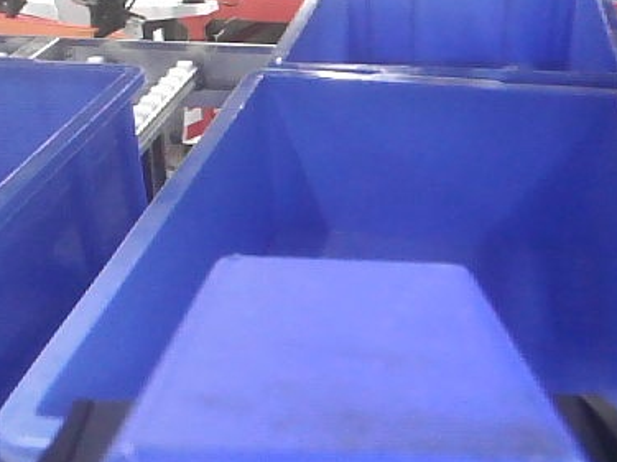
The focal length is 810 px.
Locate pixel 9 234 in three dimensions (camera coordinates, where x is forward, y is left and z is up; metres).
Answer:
(0.586, 0.211, -0.002)

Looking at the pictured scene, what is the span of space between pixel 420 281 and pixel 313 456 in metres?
0.042

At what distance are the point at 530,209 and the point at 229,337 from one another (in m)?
0.710

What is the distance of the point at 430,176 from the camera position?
773mm

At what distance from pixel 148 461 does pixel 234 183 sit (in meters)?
0.617

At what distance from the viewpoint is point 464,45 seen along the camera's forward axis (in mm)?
1174

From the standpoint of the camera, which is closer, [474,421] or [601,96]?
[474,421]

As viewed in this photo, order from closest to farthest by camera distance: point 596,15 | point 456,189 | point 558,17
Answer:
1. point 456,189
2. point 596,15
3. point 558,17

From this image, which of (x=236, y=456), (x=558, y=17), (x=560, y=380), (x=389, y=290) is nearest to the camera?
(x=236, y=456)

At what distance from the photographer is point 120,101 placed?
29.45 inches

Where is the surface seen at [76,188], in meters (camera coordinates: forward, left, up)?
(0.685, 0.192, 0.036)

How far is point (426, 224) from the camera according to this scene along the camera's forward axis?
2.618ft

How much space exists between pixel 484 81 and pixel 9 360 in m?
0.460

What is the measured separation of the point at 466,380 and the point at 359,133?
2.271 feet

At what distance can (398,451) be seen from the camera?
0.234ft

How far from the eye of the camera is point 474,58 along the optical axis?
3.871ft

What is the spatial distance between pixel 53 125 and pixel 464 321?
80.1 centimetres

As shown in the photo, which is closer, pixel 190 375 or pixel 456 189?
pixel 190 375

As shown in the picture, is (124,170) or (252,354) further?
(124,170)

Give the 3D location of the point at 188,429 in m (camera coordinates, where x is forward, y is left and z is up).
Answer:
(0.073, 0.011, -0.018)

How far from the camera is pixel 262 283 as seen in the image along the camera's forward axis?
4.27 inches

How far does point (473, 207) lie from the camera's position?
2.556 ft

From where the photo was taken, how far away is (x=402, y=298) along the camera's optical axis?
0.103 m
